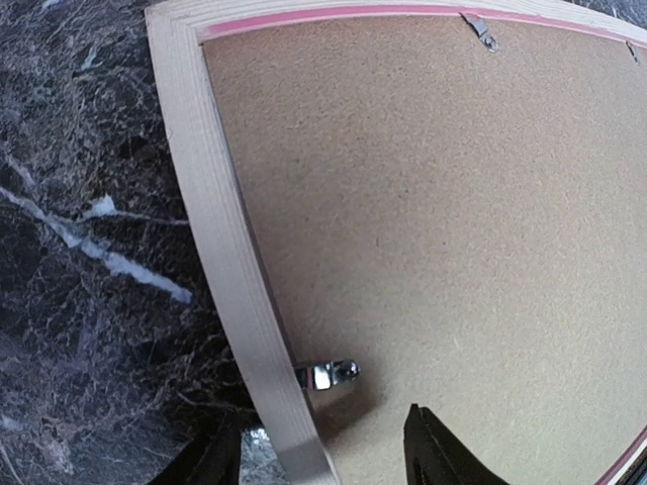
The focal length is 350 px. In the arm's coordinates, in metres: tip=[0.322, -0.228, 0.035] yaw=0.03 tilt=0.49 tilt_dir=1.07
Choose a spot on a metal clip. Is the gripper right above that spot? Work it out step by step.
Metal clip: at (321, 376)
Where the gripper would land: (309, 403)
Gap right in the image ≈ 0.004 m
Gap up in the image ≈ 0.009 m
Image right, in the arm's axes = (cos(yaw), sin(yaw)) = (cos(0.03), sin(0.03)) = (1.000, 0.030)
Image up, in the arm's axes = (-sin(yaw), cos(yaw)) = (-0.030, 1.000)
Move = gap right * image right + gap up * image up = 0.004 * (1.000, 0.030) + 0.009 * (-0.030, 1.000) = (0.004, 0.009) m
New position = tip + move = (0.322, -0.228) + (0.004, 0.009) = (0.326, -0.219) m
Length of the move = sqrt(0.004^2 + 0.009^2) = 0.010 m
Lined up (within 0.02 m)? 0.010 < 0.02, so yes
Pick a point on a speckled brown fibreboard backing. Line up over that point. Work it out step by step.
Speckled brown fibreboard backing: at (446, 191)
Where the gripper would land: (309, 403)
Gap right in the image ≈ 0.053 m
Gap up in the image ≈ 0.072 m
Image right, in the arm's axes = (cos(yaw), sin(yaw)) = (cos(0.03), sin(0.03)) = (1.000, 0.030)
Image up, in the arm's axes = (-sin(yaw), cos(yaw)) = (-0.030, 1.000)
Move = gap right * image right + gap up * image up = 0.053 * (1.000, 0.030) + 0.072 * (-0.030, 1.000) = (0.051, 0.074) m
New position = tip + move = (0.322, -0.228) + (0.051, 0.074) = (0.373, -0.154) m
Length of the move = sqrt(0.051^2 + 0.074^2) = 0.090 m
Already lined up (within 0.02 m)? 0.090 >= 0.02, so no
